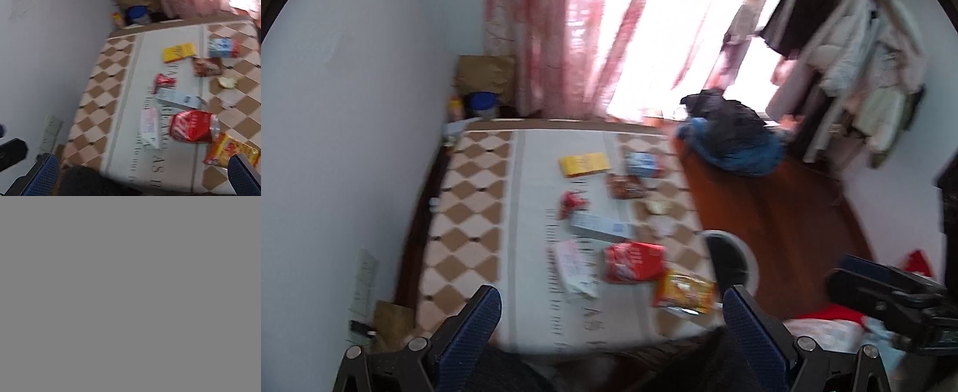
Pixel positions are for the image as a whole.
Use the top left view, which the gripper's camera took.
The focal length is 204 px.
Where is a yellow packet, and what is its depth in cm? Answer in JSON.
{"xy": [179, 53], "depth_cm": 62.3}
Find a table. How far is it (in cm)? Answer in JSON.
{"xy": [92, 110], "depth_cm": 65.5}
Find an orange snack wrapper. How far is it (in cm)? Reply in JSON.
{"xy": [232, 150], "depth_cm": 41.7}
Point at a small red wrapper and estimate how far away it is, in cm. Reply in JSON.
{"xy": [162, 81], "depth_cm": 56.3}
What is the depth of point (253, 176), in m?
0.082
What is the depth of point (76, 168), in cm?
52.0
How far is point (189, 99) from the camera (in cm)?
50.1
